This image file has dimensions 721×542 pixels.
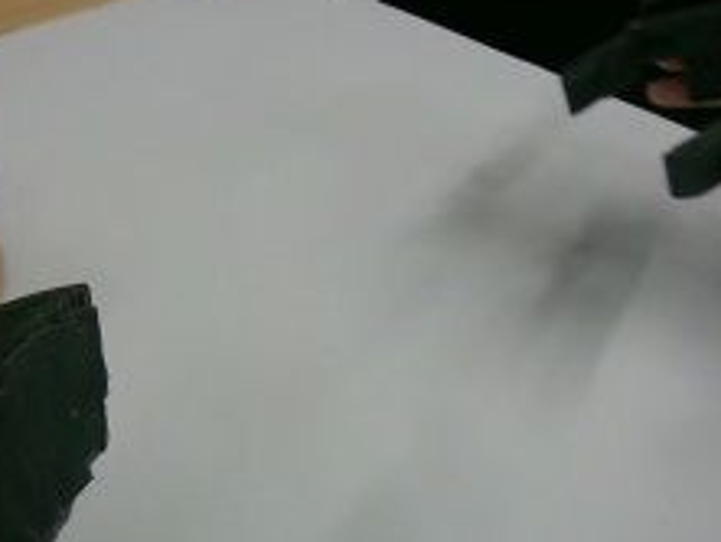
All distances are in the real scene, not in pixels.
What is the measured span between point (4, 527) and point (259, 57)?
449 millimetres

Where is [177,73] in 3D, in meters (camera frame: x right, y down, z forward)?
(-0.113, -0.122, 0.444)

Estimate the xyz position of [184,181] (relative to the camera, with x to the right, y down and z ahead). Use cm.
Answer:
(-8.9, -4.5, 36.2)

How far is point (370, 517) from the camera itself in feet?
0.78

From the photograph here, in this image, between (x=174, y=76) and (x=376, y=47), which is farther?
(x=376, y=47)

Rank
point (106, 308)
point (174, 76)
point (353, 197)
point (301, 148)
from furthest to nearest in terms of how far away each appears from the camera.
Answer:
point (174, 76), point (301, 148), point (353, 197), point (106, 308)

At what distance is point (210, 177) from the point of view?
0.37m

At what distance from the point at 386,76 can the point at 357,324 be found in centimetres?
25.3

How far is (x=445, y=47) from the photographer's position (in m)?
0.57

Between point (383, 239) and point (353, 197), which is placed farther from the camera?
point (353, 197)

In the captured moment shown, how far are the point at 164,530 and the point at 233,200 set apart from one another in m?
0.18

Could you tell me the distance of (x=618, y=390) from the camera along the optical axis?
311 millimetres

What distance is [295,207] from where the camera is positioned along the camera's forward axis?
1.194 ft

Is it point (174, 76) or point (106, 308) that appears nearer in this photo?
point (106, 308)

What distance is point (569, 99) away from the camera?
13.65 inches

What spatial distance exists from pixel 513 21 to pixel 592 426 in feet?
3.58

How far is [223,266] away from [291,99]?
0.553 ft

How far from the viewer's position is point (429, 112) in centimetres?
47.3

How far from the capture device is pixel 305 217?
1.178 ft

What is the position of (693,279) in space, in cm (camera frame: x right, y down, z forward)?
(18.6, 0.4, 38.9)

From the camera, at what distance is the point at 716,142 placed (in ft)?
0.87

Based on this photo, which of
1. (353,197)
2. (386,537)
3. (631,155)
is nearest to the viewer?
(386,537)

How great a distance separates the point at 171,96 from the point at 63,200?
118 mm
